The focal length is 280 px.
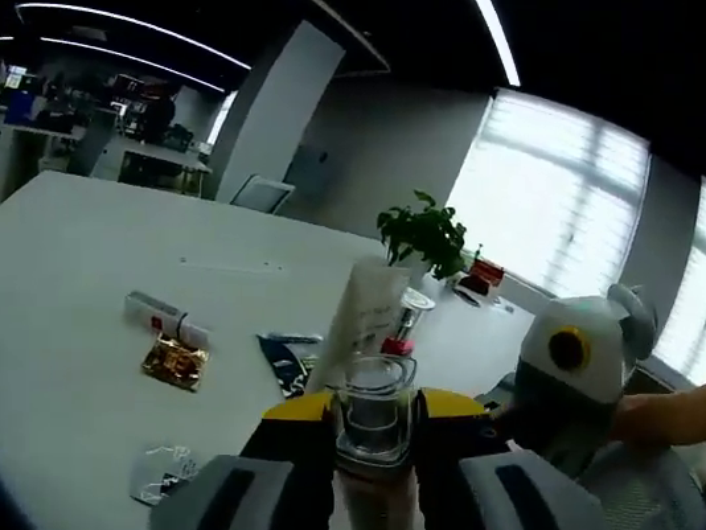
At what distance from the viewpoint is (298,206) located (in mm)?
3460

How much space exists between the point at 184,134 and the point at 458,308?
3633mm

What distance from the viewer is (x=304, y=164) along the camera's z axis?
3459 mm

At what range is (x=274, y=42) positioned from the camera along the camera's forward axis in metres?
2.230

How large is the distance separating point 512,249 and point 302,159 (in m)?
2.765

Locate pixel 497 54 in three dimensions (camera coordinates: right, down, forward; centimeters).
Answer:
(110.8, -168.0, 152.5)

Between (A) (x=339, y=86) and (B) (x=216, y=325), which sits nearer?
(B) (x=216, y=325)

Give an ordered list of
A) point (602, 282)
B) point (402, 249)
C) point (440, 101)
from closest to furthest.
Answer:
1. point (402, 249)
2. point (602, 282)
3. point (440, 101)

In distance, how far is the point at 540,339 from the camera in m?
0.132

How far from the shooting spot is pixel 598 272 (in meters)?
1.605

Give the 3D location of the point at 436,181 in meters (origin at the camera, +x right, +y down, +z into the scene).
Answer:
(0.787, -0.792, 2.486)

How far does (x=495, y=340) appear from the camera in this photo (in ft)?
2.443

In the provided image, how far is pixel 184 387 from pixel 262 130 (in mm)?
2778

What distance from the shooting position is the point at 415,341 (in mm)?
539

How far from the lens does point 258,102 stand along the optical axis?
2269mm

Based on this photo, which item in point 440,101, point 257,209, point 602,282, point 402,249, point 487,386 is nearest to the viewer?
point 487,386

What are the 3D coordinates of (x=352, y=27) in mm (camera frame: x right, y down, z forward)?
(-64, -2376, 2048)

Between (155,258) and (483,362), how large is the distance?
697 millimetres

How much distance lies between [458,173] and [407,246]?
1.739 metres

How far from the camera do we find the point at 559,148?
1.796m

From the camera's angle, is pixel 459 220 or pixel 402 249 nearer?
pixel 402 249

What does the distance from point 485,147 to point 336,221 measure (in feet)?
5.798
